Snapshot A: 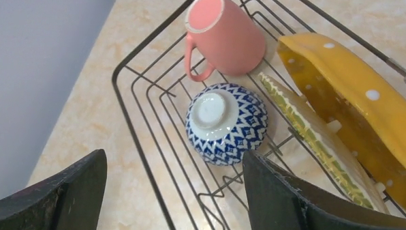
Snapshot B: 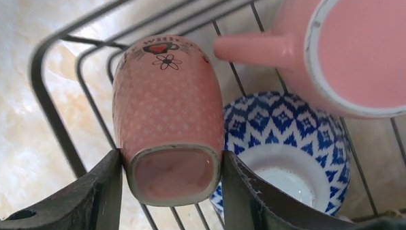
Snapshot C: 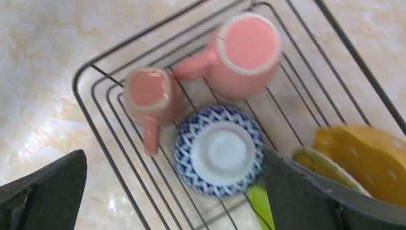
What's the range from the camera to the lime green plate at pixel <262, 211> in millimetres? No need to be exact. About 329 mm.
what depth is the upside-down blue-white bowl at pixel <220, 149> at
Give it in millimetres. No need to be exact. Its depth is about 311 mm.
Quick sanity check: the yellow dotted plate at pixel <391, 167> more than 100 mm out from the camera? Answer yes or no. yes
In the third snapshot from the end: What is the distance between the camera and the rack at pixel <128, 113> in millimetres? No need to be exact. Looks like 558 mm.
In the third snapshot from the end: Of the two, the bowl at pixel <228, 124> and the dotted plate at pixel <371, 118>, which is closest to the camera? The dotted plate.
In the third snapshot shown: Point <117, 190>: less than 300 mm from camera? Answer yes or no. no
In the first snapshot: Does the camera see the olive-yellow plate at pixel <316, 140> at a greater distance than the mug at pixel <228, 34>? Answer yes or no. no
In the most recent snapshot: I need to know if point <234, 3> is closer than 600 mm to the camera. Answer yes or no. yes
